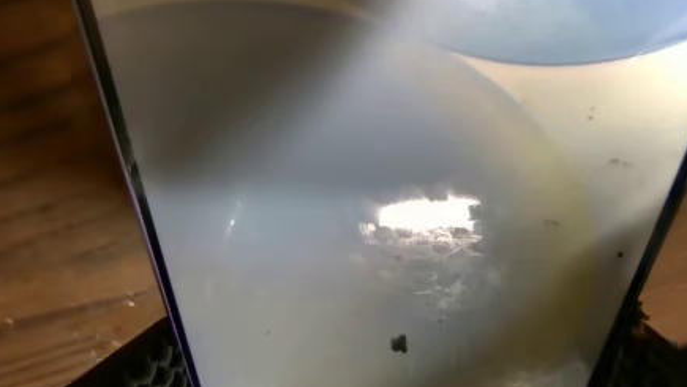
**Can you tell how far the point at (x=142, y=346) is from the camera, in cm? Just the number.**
8.1

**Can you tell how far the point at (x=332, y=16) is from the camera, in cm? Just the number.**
5.5

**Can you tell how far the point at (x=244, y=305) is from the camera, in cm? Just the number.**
8.3

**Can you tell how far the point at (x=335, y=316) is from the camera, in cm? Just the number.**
8.4

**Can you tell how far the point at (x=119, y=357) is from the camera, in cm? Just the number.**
7.7

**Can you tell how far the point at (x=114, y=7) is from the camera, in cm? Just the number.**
5.6

